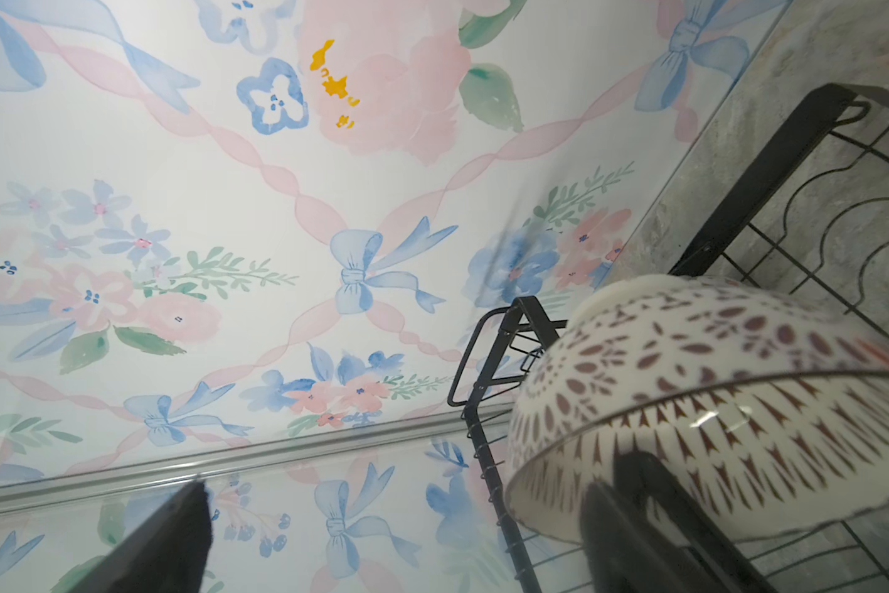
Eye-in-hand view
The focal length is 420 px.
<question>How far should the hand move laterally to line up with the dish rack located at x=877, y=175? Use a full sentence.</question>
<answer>Compared with the fingertips, the dish rack located at x=877, y=175 sits off to the side by 14.4 inches to the right.</answer>
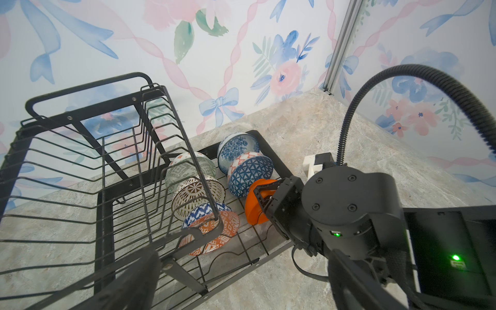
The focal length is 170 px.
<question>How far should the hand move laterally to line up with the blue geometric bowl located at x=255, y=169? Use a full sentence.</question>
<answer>Compared with the fingertips, the blue geometric bowl located at x=255, y=169 sits off to the side by 1.2 inches to the right.</answer>
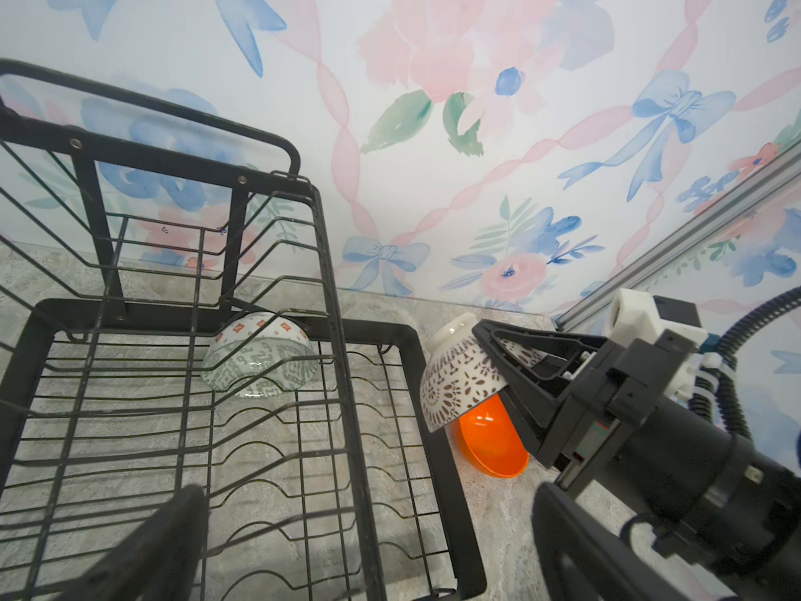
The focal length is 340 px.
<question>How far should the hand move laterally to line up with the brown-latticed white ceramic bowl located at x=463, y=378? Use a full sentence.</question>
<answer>Compared with the fingertips, the brown-latticed white ceramic bowl located at x=463, y=378 sits off to the side by 2.6 inches to the right.</answer>
